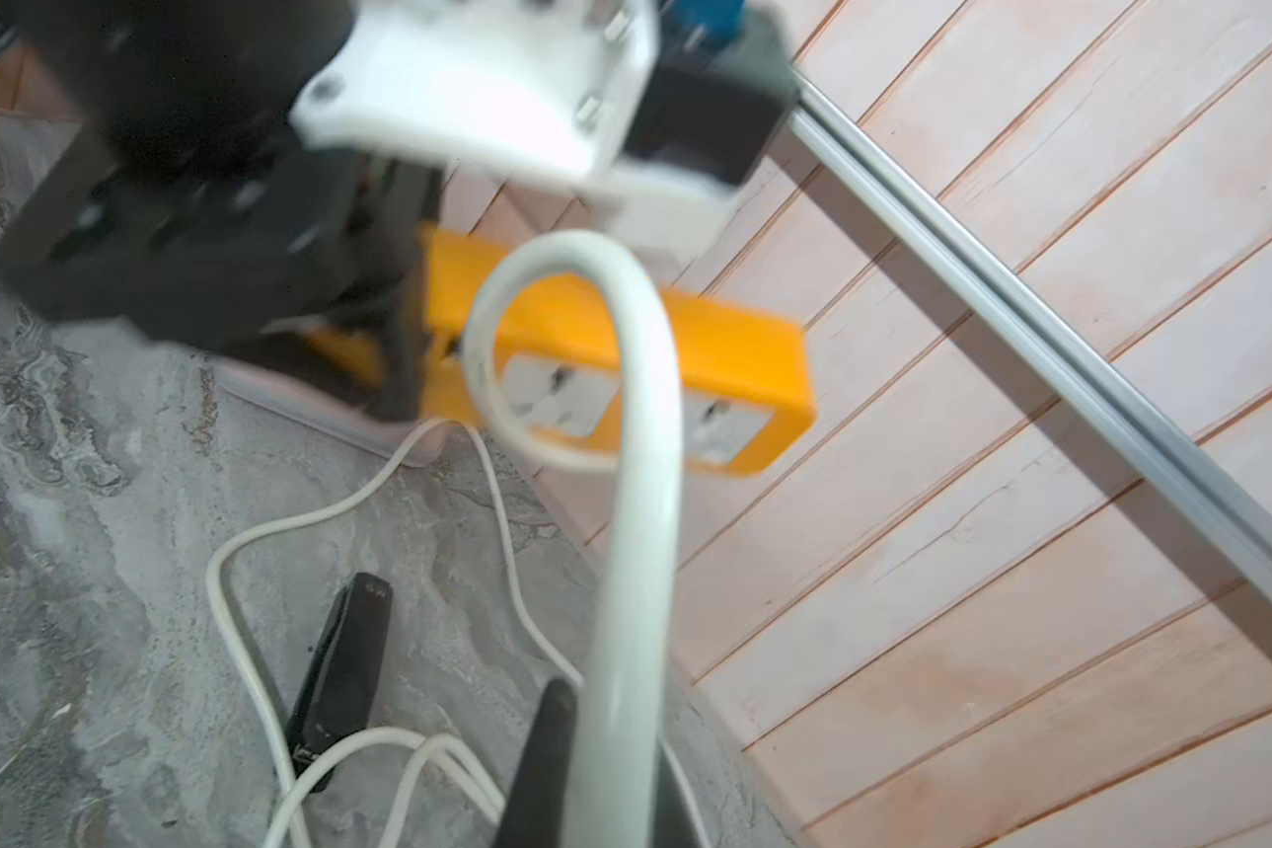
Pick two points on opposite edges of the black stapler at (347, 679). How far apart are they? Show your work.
True size ≈ 4.0 cm
Endpoints: (309, 665), (377, 690)
Size in pixels = √((377 − 309)² + (690 − 665)²) = 72 px
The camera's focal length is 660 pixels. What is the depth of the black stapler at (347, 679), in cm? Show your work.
Depth = focal length × true size ÷ size in pixels = 660 × 4.0 ÷ 72 = 36.7 cm
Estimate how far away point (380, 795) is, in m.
0.365
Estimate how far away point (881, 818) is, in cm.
52.7
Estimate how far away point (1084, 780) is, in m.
0.458
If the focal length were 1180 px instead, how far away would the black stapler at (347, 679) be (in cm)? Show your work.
Depth = focal length × true size ÷ size in pixels = 1180 × 4.0 ÷ 72 = 65.6 cm
